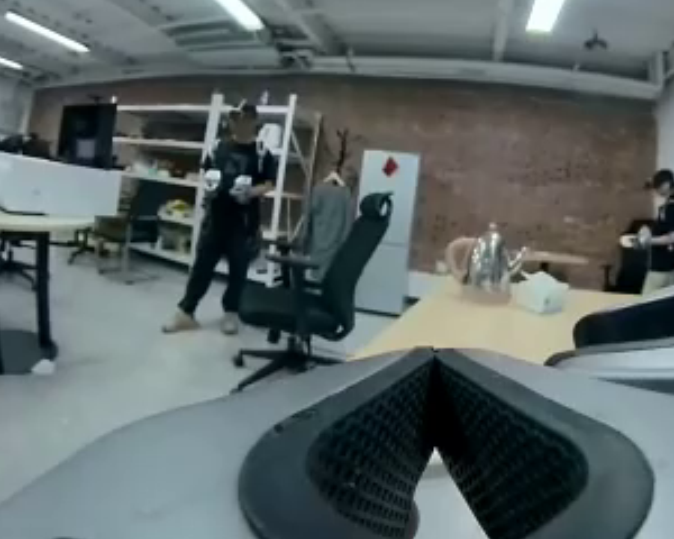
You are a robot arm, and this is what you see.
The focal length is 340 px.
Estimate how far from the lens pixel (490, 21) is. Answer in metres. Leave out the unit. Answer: 2.33
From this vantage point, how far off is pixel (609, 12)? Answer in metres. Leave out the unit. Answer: 1.64
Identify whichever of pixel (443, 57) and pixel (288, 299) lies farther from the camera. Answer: pixel (443, 57)
